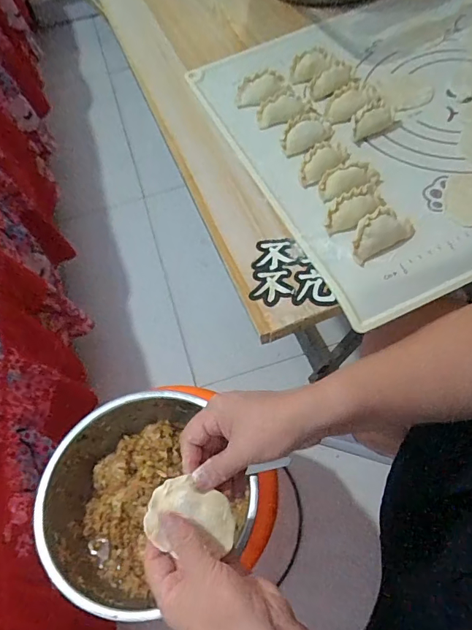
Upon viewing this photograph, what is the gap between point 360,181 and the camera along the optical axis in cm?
43.1

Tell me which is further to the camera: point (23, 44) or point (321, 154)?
point (23, 44)

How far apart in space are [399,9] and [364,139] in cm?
24.2

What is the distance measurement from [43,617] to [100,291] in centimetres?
77.4

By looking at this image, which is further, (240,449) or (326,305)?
(326,305)

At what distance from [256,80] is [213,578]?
0.494m

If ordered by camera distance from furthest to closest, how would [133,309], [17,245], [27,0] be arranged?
[27,0] → [133,309] → [17,245]

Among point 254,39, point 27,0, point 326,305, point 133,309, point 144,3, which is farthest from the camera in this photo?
point 27,0

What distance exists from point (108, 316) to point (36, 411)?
492 mm

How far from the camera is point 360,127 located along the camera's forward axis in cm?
46.1

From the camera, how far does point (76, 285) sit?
111.9cm

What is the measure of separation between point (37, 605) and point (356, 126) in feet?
2.114

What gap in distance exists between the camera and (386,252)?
0.382m

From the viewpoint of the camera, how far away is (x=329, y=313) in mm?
368

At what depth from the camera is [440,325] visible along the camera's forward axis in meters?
0.349

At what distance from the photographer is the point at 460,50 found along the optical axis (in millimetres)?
531

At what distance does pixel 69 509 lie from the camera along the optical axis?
0.486 meters

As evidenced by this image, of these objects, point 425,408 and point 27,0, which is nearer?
point 425,408

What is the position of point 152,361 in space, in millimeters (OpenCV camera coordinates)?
(-209, 124, 1116)

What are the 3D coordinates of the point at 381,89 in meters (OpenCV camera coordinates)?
(0.156, -0.235, 0.497)

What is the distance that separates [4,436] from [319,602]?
567 millimetres

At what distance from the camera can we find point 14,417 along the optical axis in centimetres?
61.9

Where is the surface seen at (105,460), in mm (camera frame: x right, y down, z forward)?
(-153, 174, 509)
